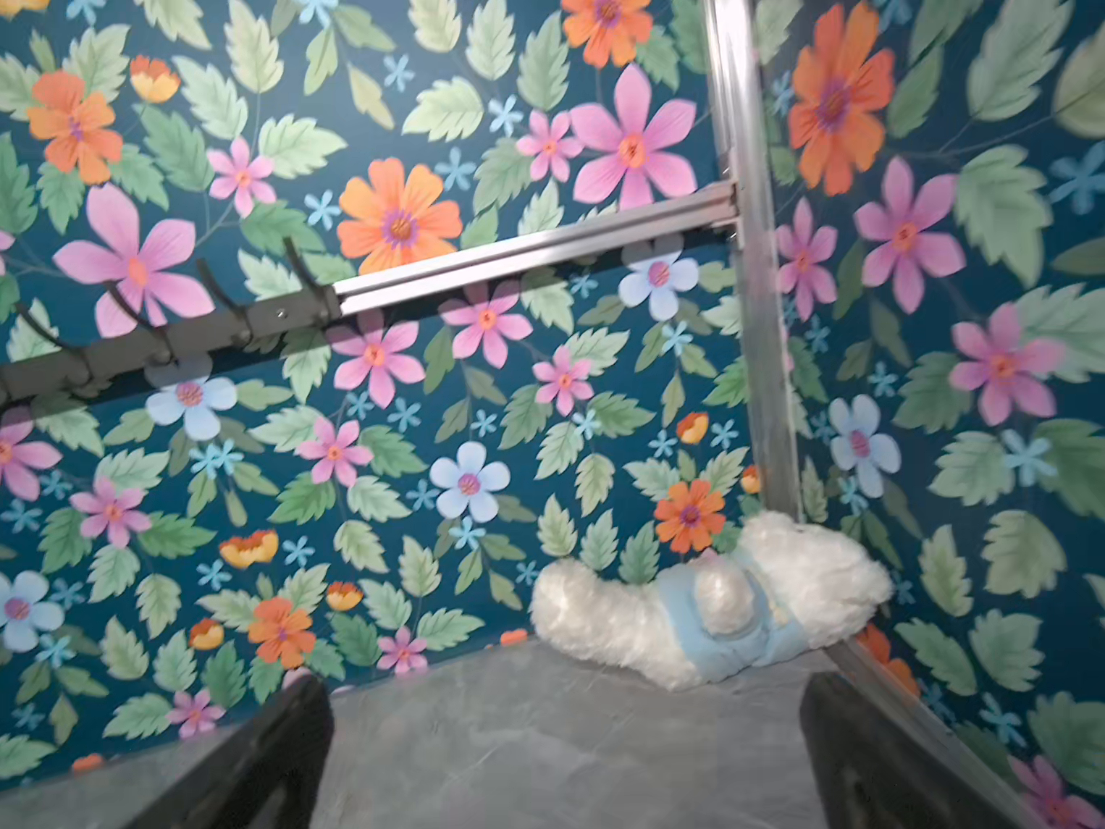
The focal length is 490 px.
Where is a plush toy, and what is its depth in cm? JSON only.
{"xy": [736, 610], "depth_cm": 36.6}
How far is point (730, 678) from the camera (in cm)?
43.8
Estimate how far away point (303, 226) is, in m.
0.456
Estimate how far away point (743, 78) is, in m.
0.444
